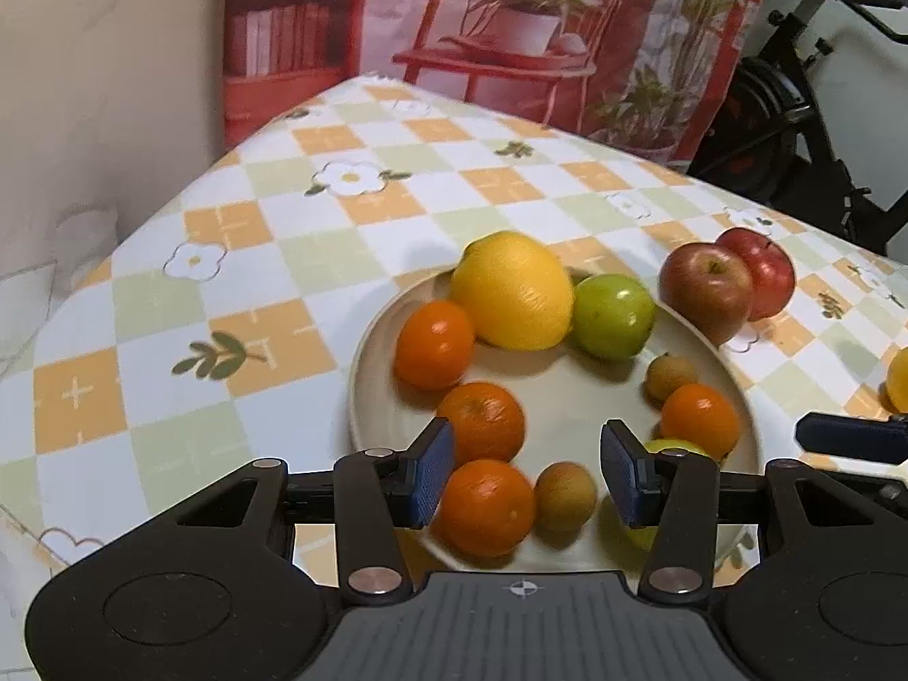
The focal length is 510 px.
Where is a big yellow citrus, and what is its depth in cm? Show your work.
Location: (515, 293)
Edge pixels: (450, 283), (574, 299)
Size in the image = √((574 − 450)² + (299 − 283)²) = 125 px
Actual size ≈ 6.2 cm
Distance from the camera = focal length × actual size ÷ size in the image = 510 × 6.2 ÷ 125 = 25.3 cm
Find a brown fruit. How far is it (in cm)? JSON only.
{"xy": [566, 497], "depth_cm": 18.5}
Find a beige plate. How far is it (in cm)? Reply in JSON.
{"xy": [372, 368], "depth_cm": 21.9}
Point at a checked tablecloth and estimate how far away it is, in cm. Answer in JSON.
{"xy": [215, 293], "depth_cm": 24.7}
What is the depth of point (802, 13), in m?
1.093
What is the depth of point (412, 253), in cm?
31.5
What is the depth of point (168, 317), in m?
0.225
